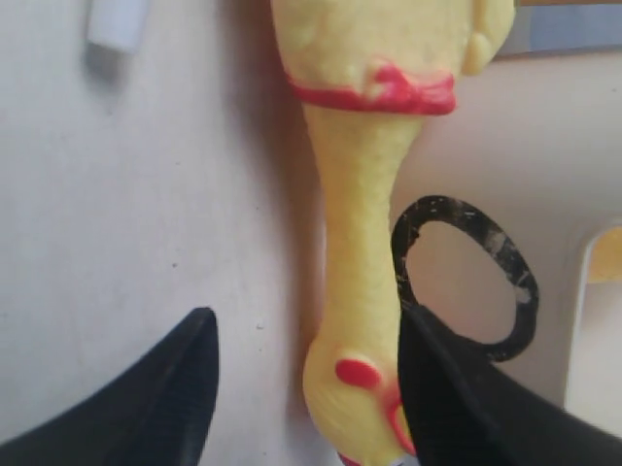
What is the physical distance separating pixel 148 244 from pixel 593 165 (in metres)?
0.142

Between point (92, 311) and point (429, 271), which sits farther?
point (429, 271)

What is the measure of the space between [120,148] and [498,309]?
0.149 metres

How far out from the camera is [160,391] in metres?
0.079

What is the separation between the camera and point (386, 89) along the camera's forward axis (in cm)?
13.2

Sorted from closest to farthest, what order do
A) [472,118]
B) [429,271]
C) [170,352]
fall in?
[170,352]
[472,118]
[429,271]

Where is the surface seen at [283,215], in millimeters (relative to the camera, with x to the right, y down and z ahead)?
(-10, 2, 190)

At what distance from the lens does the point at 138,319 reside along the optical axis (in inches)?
5.66

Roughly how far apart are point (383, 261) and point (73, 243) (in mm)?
101

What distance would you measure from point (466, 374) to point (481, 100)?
0.417 feet

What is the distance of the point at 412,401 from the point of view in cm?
10.7

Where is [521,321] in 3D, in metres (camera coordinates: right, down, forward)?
(0.081, 0.042, 0.184)

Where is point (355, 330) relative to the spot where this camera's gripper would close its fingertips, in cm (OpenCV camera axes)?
(1.7, 1.1, 5.2)

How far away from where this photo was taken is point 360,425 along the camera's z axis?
17.7 centimetres

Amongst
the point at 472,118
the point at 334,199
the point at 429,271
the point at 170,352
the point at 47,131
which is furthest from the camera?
the point at 429,271

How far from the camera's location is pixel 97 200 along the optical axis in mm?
128

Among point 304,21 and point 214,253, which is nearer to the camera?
point 304,21

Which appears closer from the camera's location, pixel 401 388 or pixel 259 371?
pixel 401 388

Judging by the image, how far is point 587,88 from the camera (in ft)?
0.523

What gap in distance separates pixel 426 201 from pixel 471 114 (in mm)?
39

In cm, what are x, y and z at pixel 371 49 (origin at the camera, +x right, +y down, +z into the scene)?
(1.7, -4.3, 12.9)

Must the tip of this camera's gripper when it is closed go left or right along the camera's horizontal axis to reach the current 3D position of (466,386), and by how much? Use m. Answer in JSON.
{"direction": "right", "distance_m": 0.026}

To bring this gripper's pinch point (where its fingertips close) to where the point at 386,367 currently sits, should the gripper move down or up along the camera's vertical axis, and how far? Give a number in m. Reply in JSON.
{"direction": "down", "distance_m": 0.024}

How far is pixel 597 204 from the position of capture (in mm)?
157

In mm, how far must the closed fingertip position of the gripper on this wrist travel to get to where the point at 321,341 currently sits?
69

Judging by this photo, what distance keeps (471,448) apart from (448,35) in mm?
110

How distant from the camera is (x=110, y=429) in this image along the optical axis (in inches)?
2.65
